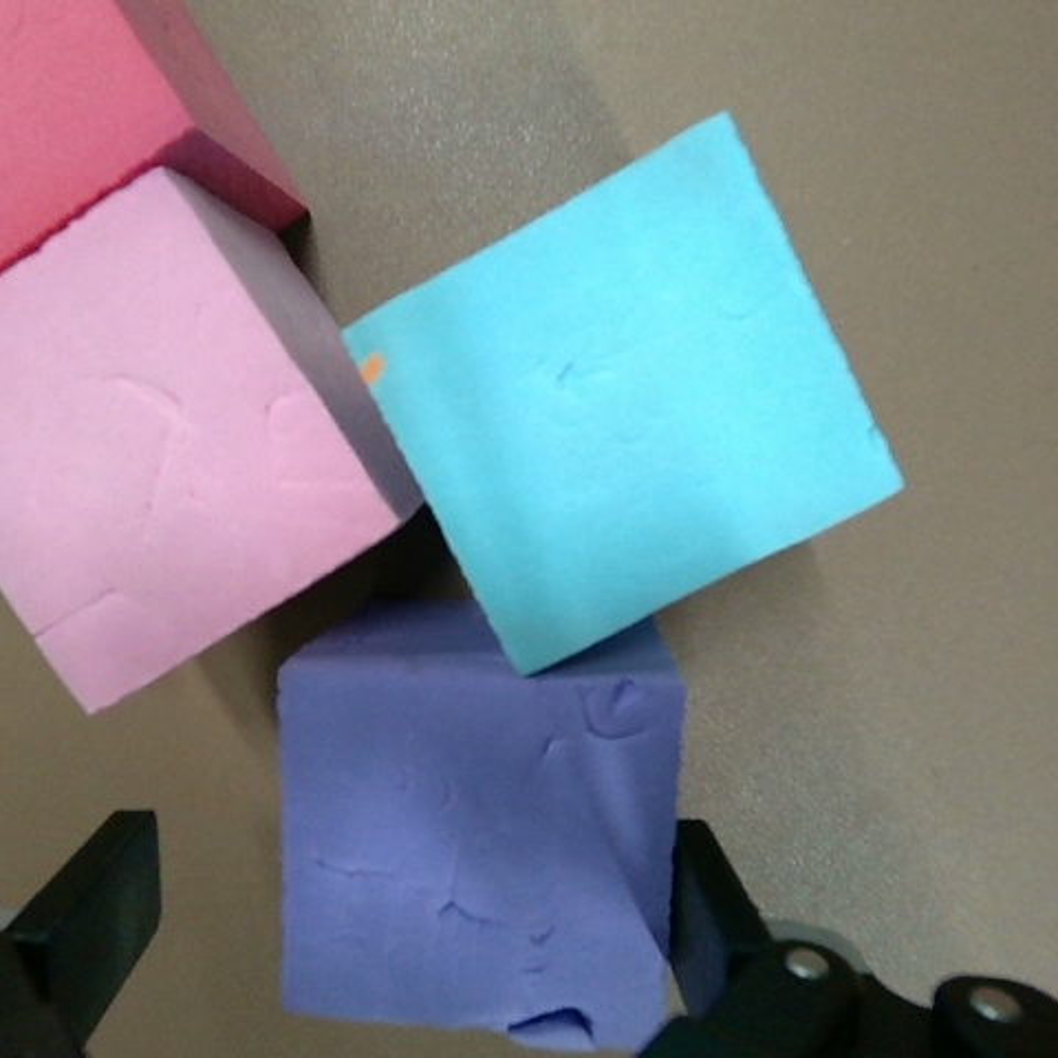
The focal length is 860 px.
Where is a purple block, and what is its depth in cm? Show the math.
Position in the image: (481, 847)
Edges: (281, 827), (676, 824)
Size in the image = √((676 - 281)² + (827 - 824)²) = 395 px
Physical size ≈ 6.2 cm
Distance = focal length × physical size / size in the image = 860 × 6.2 / 395 = 13.5 cm
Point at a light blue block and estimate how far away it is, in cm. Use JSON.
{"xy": [618, 391], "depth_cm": 12.2}
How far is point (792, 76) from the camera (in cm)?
16.6
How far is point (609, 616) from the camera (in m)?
0.126
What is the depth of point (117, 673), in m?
0.134
